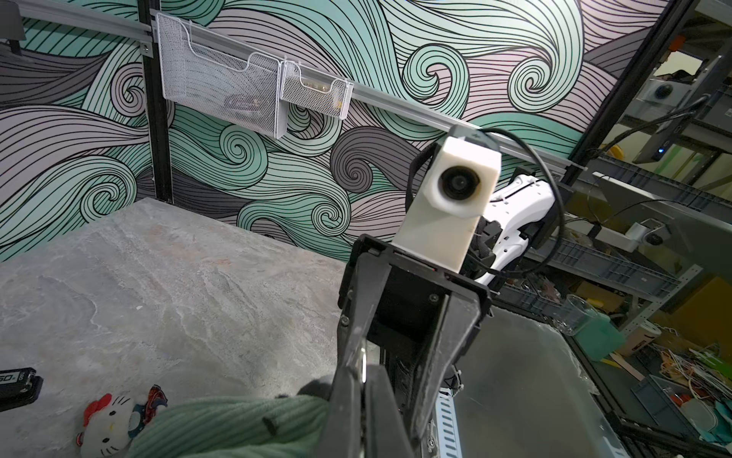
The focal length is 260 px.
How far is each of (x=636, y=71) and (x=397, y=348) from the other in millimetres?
714

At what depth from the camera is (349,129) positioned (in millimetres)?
648

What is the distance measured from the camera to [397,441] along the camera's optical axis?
0.203 ft

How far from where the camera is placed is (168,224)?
660mm

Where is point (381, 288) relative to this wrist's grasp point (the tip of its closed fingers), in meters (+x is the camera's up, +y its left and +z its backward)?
(0.020, -0.012, -0.057)

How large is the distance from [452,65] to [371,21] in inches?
7.72

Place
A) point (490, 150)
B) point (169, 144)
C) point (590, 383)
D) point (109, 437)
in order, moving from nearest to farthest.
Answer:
1. point (490, 150)
2. point (109, 437)
3. point (590, 383)
4. point (169, 144)

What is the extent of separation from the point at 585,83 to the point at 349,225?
0.623 metres

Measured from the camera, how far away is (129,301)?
0.466 metres

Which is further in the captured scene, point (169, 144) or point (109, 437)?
point (169, 144)

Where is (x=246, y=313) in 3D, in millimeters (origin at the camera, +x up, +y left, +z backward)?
(-152, 231, -518)

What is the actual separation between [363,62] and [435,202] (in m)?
0.554

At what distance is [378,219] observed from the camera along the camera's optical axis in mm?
746

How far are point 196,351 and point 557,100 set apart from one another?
0.854m

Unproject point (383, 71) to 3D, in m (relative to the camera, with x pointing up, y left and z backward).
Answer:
(0.343, -0.051, -0.582)

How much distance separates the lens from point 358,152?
671 mm

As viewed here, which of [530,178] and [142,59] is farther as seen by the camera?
[142,59]

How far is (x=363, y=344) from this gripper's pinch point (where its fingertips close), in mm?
31

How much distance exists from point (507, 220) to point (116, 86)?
32.50 inches

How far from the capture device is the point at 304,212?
76.4cm

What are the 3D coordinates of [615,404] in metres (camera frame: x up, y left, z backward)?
(-0.378, -0.601, -0.604)

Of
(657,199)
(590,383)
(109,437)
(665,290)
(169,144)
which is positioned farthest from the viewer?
(665,290)

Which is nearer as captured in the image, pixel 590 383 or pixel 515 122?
pixel 515 122

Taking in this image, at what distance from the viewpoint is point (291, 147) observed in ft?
2.247

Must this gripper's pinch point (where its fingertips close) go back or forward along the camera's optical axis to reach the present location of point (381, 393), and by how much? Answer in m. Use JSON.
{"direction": "back", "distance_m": 0.018}

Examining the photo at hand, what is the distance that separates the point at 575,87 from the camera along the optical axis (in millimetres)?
549

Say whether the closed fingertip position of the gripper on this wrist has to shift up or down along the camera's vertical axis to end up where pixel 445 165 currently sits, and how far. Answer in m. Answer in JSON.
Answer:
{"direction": "up", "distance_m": 0.084}
